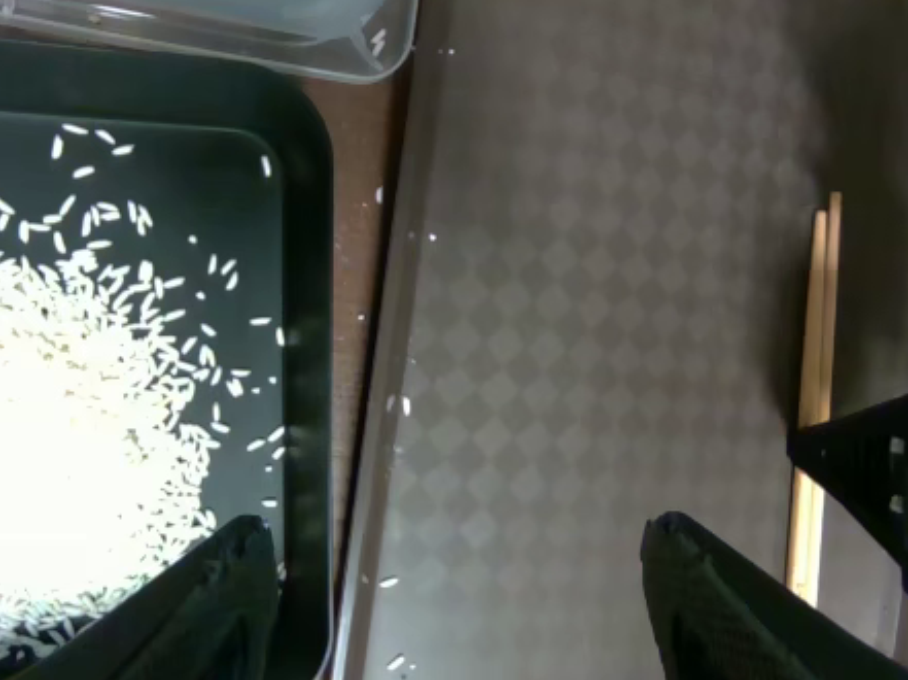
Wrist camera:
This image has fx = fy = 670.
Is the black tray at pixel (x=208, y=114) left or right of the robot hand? Left, no doubt.
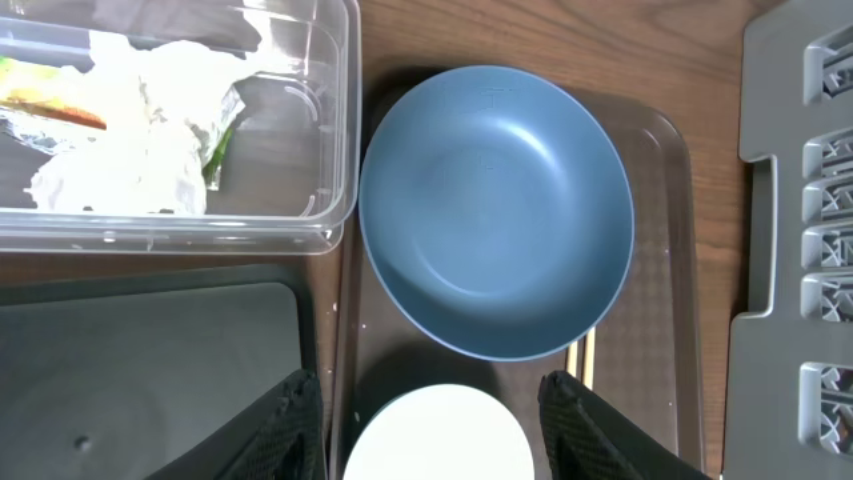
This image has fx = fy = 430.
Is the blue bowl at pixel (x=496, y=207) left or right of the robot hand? Right, no doubt.
